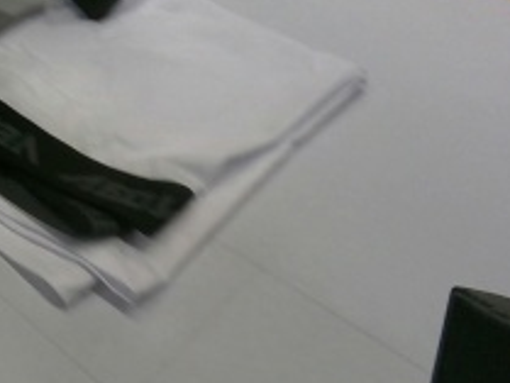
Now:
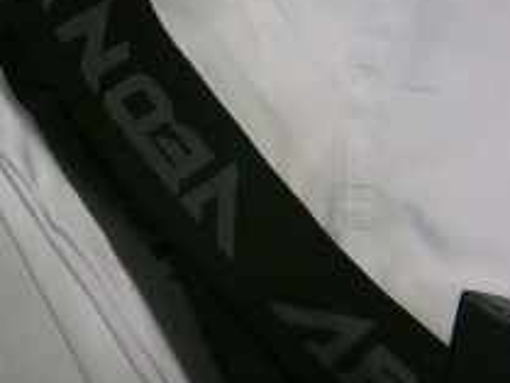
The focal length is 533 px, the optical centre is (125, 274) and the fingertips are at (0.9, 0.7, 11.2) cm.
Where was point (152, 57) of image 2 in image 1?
out of view
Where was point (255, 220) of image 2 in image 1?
[46, 151]
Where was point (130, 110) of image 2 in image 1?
out of view
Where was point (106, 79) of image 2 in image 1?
out of view
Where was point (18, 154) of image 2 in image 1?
out of view
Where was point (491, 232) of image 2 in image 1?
[152, 137]
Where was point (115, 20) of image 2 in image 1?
out of view
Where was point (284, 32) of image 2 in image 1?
[46, 87]
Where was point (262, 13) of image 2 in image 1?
[34, 82]
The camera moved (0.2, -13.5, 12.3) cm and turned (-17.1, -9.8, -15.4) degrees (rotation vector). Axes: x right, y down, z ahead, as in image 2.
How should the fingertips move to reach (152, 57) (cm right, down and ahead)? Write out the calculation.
Same point in image 1: out of view, so can't triangulate
Estimated depth ≈ 13.5 cm
Right of the camera = (x - centre x) · depth / focal length = (152 - 125) · 13.5 / 533 = 0.7 cm
Down from the camera = (y - centre y) · depth / focal length = (57 - 274) · 13.5 / 533 = -5.5 cm
From the fingertips = (right, down, depth) - fingertips = (0.7, -5.5, 13.5) - (0.9, 0.7, 11.2) = (-0.2, -6.2, 2.3) cm
If I closed now, would that point be between the fingertips? no
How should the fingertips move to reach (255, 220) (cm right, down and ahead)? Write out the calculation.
Same point in image 1: (46, 151)
Lens distortion: small
Without the rotation = (46, 151) rotated by (17.1, 9.8, 15.4) degrees = (196, -39)
Disparity in y = -39 - 220 = -259 px
Pixels from centre = -39 - 274 = -313 px
Depth = (focal length · move down - pixels from centre · move ahead) / disparity = (533 · (-13.5) - (-313) · 12.3) / (-259) = (-7195.5 - (-3849.9)) / (-259) = -3345.6 / (-259) = 12.9 cm
Right of the camera = (x - centre x) · depth / focal length = (255 - 125) · 12.9 / 533 = 3.1 cm
Down from the camera = (y - centre y) · depth / focal length = (220 - 274) · 12.9 / 533 = -1.3 cm
From the fingertips = (right, down, depth) - fingertips = (3.1, -1.3, 12.9) - (0.9, 0.7, 11.2) = (2.2, -2.0, 1.7) cm
If I closed now, would that point be between the fingertips? no
